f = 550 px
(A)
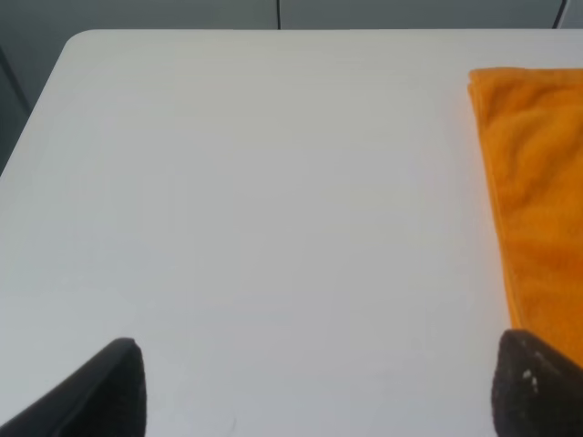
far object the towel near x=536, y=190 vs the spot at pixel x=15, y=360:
The towel near x=536, y=190
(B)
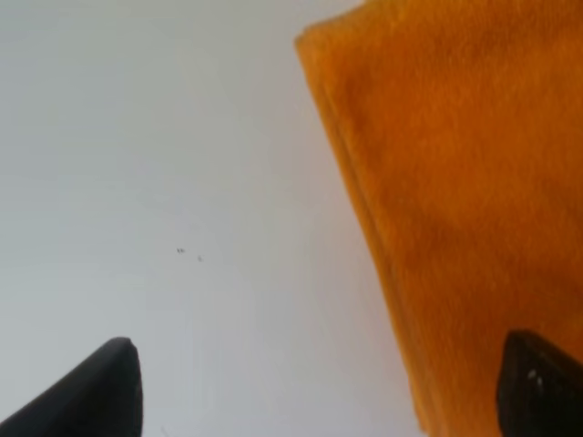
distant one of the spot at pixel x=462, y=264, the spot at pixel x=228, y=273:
The spot at pixel x=228, y=273
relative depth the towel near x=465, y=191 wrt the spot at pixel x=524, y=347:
9.0cm
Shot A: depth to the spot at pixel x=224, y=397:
37.7cm
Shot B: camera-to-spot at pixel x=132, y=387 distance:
10.6cm
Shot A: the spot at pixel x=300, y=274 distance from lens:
44.0cm
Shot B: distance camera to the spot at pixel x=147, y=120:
23.4cm
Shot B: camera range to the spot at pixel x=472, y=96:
19.5cm
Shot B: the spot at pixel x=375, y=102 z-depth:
20.3cm
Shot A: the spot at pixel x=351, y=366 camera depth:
39.2cm
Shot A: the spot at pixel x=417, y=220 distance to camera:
47.6cm
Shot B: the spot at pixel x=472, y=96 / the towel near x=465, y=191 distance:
3.4cm
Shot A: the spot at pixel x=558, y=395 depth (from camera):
8.9cm
